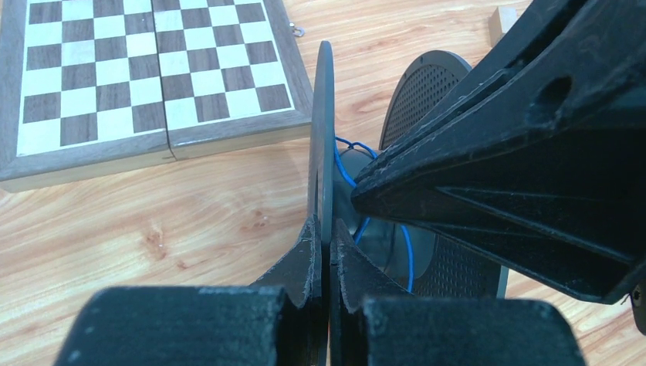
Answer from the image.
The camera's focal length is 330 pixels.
- pixel (x=461, y=91) depth (from camera): 8.6 centimetres
- distance pixel (x=634, y=266) to pixel (x=457, y=29): 44.8 centimetres
- depth excess of pixel (x=315, y=35) over pixel (x=611, y=221): 33.7 centimetres
